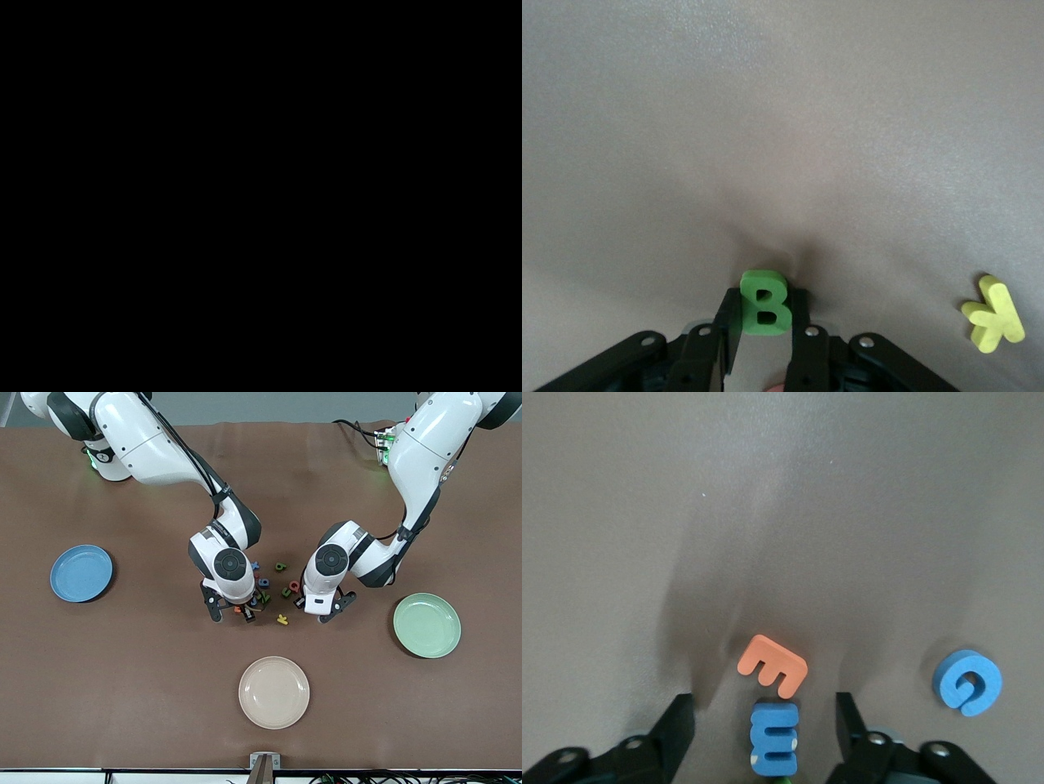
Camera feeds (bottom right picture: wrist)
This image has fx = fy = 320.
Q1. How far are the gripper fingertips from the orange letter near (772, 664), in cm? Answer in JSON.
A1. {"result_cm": 2.7}

